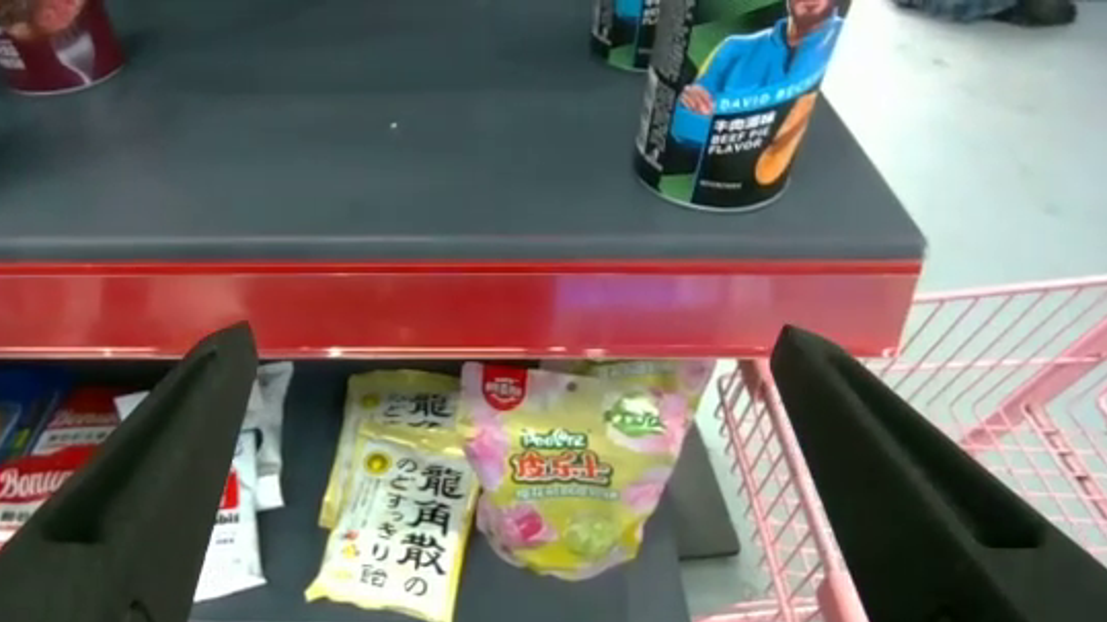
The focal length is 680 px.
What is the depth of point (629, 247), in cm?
26.8
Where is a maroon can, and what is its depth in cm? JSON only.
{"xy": [54, 44], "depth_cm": 36.4}
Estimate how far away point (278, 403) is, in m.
0.727
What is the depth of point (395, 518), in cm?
62.9
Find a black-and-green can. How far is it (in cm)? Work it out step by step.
Position in the image: (742, 50)
Endpoints: (648, 79), (809, 111)
Size in the image = sqrt((809 - 648)**2 + (111 - 79)**2) = 164 px
True size ~ 6.0 cm
Distance = focal length * true size / size in the image = 680 * 6.0 / 164 = 24.9 cm
